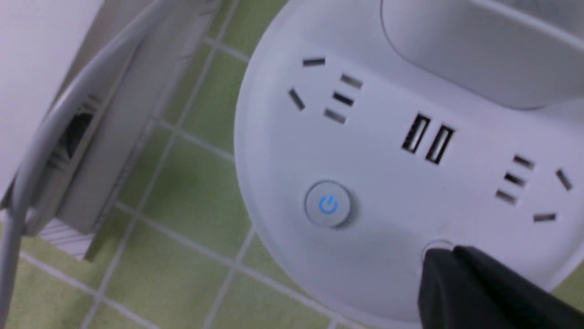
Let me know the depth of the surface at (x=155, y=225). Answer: Roughly 18 cm from the viewpoint.
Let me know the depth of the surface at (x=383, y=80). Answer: Roughly 14 cm from the viewpoint.
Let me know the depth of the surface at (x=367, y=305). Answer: Roughly 15 cm from the viewpoint.
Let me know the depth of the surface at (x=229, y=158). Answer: Roughly 18 cm from the viewpoint.
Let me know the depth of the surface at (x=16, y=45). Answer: Roughly 14 cm from the viewpoint.
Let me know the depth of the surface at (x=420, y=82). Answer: Roughly 14 cm from the viewpoint.
